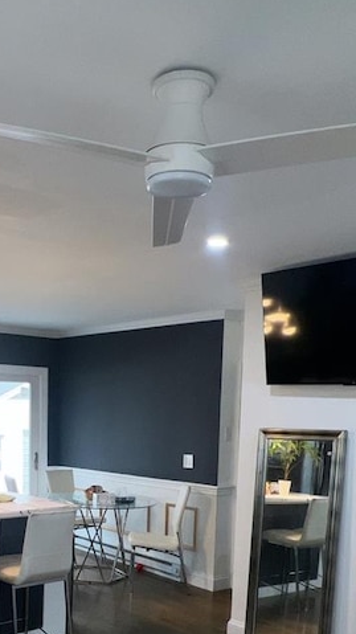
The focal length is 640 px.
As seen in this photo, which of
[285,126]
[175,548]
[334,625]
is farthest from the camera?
[175,548]

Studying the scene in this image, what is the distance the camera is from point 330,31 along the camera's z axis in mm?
1955

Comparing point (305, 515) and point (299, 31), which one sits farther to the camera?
point (305, 515)

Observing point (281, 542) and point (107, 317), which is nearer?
point (281, 542)

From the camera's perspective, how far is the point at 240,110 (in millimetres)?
2339

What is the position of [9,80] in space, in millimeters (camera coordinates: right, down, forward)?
(-514, -673, 2111)

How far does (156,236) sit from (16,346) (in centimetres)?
587

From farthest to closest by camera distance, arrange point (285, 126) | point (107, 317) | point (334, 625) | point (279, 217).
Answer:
point (107, 317) > point (334, 625) > point (279, 217) > point (285, 126)

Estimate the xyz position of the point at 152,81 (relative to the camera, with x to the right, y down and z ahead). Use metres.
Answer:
(-0.09, -0.65, 2.14)

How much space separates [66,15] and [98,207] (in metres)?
1.41

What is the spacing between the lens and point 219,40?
77.0 inches

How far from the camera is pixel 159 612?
5087mm

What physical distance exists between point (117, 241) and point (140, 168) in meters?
1.18

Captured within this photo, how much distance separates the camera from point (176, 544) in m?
5.66

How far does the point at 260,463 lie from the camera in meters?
4.68

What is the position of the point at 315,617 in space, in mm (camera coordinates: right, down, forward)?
(951, 2016, 4147)

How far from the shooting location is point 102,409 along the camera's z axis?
24.7 feet

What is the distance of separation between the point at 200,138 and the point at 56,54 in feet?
1.50

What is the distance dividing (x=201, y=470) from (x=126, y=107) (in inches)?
179

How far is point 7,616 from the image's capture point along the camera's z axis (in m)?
3.99

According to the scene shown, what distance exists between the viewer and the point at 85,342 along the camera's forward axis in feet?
26.0

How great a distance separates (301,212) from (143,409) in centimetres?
403
